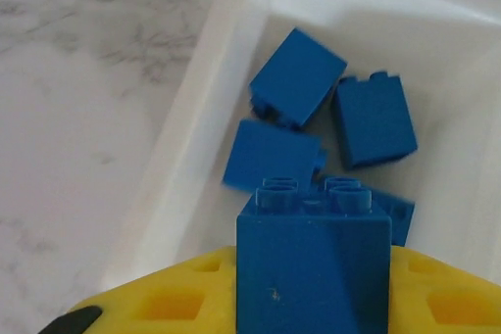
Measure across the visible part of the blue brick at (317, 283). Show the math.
True size ≈ 3.0 cm
Endpoints: (236, 283), (387, 283)
Size in pixels = 387 − 236 = 151 px
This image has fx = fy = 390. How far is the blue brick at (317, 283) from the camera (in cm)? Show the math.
Depth = focal length × true size ÷ size in pixels = 390 × 3.0 ÷ 151 = 7.7 cm
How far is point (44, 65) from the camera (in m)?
0.21
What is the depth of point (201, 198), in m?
0.20
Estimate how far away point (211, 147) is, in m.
0.16
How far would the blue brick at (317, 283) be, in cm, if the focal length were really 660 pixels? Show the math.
Depth = focal length × true size ÷ size in pixels = 660 × 3.0 ÷ 151 = 13.1 cm
